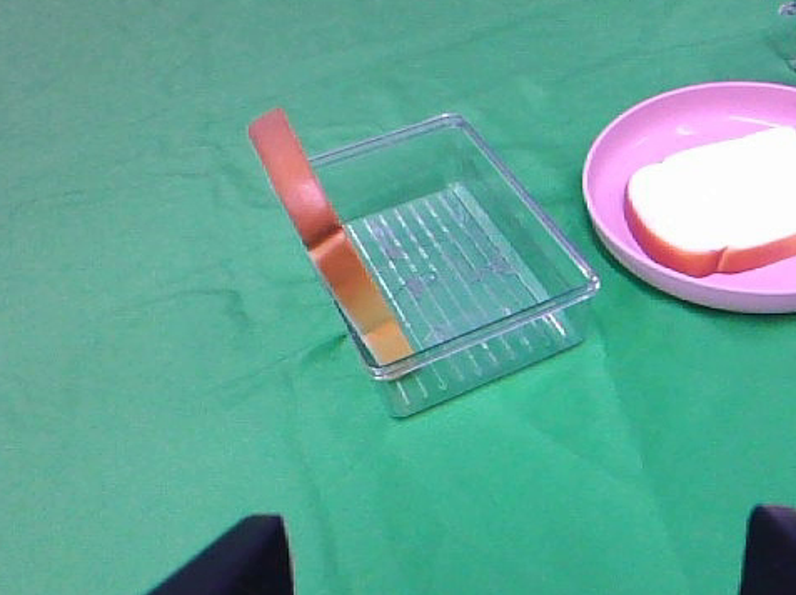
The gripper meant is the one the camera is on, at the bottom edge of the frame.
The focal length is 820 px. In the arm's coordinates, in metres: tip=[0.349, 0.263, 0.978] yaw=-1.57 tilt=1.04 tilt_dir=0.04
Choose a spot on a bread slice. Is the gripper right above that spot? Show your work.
Bread slice: pixel (743, 204)
Going straight down, the gripper lands: below the picture
Offset right in the picture ≈ 0.132 m
Offset up in the picture ≈ 0.337 m
Picture right, in the arm's axes = (cos(yaw), sin(yaw)) = (cos(-1.57), sin(-1.57)) = (0.001, -1.000)
Picture up, in the arm's axes = (-sin(yaw), cos(yaw)) = (1.000, 0.001)
Move = offset right * picture right + offset up * picture up = 0.132 * (0.001, -1.000) + 0.337 * (1.000, 0.001) = (0.337, -0.132) m
New position = tip + move = (0.349, 0.263) + (0.337, -0.132) = (0.686, 0.131) m
Length of the move = sqrt(0.337^2 + (-0.132)^2) = 0.362 m
Lined up (within 0.02 m)? 0.362 >= 0.02, so no
